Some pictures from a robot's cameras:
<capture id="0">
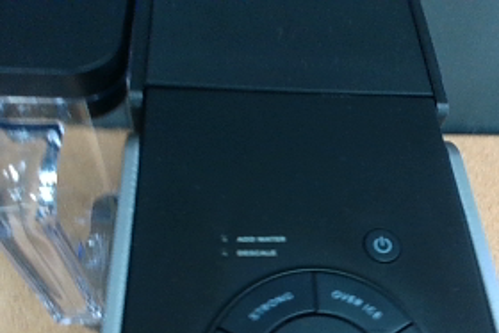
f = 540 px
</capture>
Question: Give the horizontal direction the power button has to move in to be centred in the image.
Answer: left

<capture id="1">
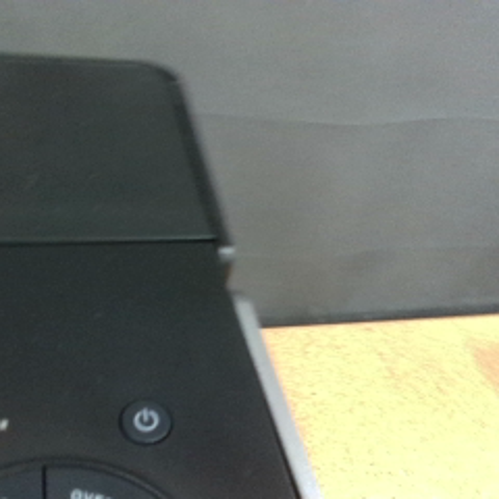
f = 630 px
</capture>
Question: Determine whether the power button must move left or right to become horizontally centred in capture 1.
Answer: right

